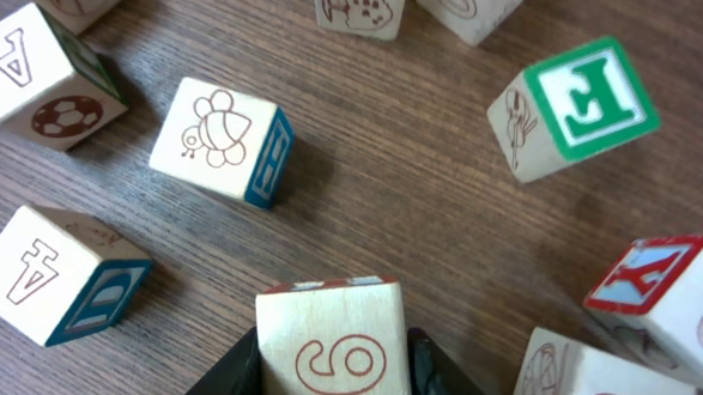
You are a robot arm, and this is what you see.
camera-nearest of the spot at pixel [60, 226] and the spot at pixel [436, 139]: spot at pixel [60, 226]
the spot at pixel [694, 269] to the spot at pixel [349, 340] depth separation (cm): 3.2
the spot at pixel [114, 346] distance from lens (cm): 13.1
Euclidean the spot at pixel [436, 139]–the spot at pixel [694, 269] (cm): 8.3
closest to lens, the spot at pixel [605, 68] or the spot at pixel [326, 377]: spot at pixel [326, 377]
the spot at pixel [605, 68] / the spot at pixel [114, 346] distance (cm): 17.9
